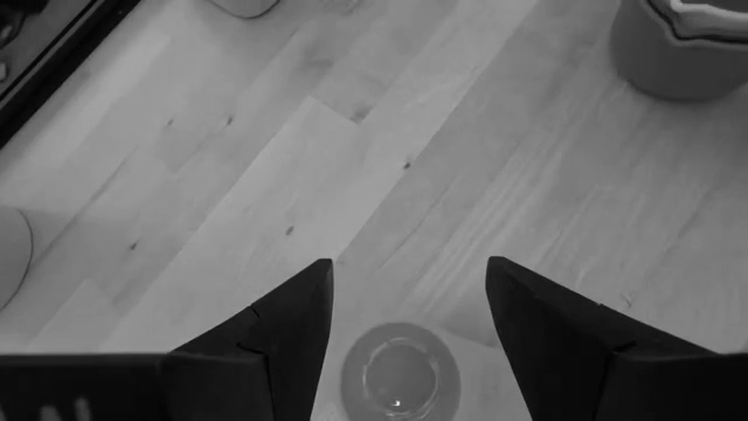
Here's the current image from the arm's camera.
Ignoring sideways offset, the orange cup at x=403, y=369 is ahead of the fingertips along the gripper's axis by 58 millimeters.
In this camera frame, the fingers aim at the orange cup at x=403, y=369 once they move down.
